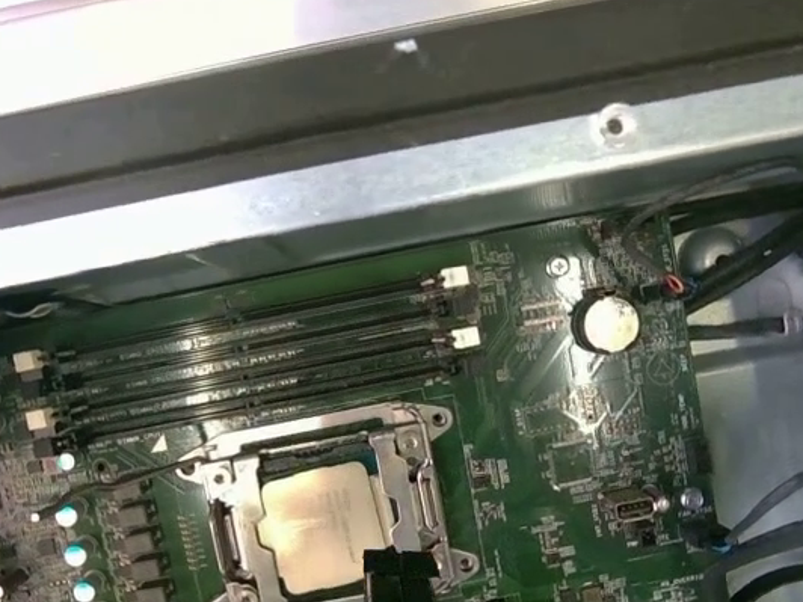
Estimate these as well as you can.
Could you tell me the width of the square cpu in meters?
Side to side, the width of the square cpu is about 0.045 meters.
